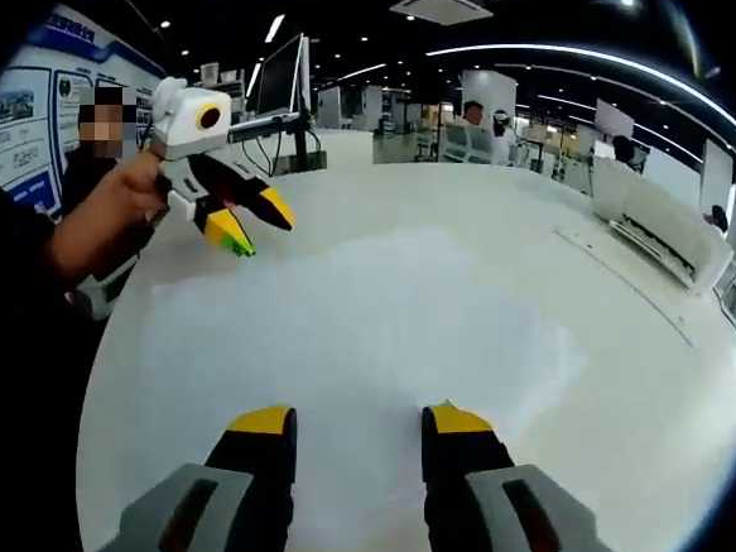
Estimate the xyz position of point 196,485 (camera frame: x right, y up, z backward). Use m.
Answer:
(-0.044, -0.054, -0.041)

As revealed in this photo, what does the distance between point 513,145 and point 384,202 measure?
3.11 metres

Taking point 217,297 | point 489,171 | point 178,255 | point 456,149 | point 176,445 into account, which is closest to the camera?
point 176,445

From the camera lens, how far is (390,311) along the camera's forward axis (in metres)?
0.18

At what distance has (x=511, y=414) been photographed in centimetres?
11.3

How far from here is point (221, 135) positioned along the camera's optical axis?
21.1 cm

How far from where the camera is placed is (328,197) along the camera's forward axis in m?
0.40

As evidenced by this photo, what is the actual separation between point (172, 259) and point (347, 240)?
0.21 metres

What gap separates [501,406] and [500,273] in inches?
5.55

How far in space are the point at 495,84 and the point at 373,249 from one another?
6.77 metres

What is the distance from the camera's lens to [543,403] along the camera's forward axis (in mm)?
116

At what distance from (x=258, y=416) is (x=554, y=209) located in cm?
59.4

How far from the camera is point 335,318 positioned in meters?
0.18

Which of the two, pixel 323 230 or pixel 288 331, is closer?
pixel 288 331

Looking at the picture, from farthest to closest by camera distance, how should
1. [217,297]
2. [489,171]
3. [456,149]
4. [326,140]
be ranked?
[456,149] → [326,140] → [489,171] → [217,297]

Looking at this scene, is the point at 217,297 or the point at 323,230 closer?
the point at 217,297

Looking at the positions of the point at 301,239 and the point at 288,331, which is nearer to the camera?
the point at 288,331

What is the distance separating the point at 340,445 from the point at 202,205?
205mm

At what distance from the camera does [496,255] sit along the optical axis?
255 mm

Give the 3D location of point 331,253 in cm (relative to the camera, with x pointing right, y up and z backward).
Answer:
(-3.5, 2.2, -25.1)

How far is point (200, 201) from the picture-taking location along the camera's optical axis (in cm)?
18.7

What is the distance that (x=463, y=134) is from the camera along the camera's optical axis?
2892 millimetres

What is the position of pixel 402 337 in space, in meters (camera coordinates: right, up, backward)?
(0.022, -0.039, -0.163)
